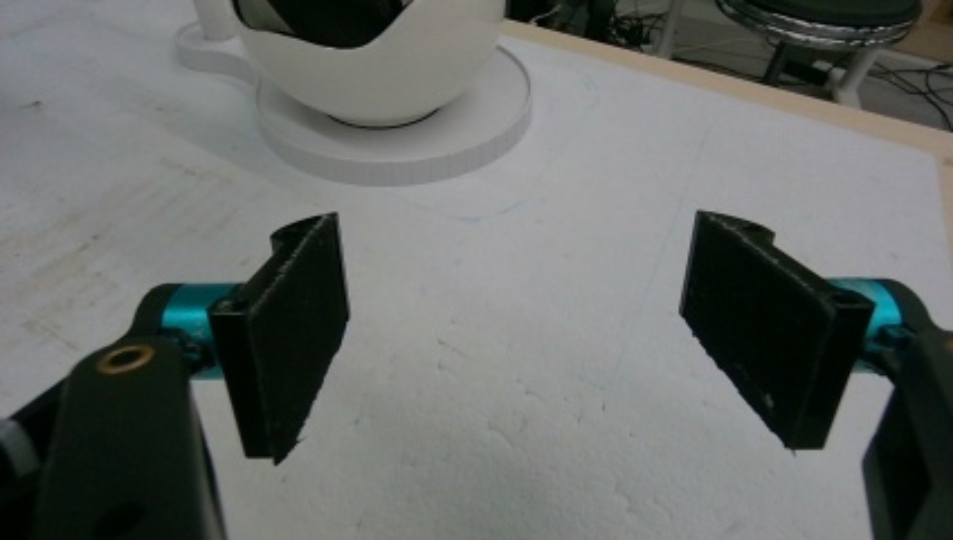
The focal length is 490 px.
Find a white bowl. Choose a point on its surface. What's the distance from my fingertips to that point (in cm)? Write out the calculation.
Where the fingertips would meet: at (514, 298), depth ≈ 11.2 cm
White bowl: at (378, 84), depth ≈ 22.0 cm
Ahead = object depth - fingertip depth = 22.0 - 11.2 = 10.8 cm
Right of the fingertips ≈ -5.3 cm
Down from the fingertips ≈ -9.0 cm
Total distance = √(ahead² + right² + down²) = √(10.8² + (-5.3)² + (-9.0)²) = 15.0 cm
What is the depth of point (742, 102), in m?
0.321
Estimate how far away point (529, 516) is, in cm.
14.9
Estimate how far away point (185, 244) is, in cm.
22.0
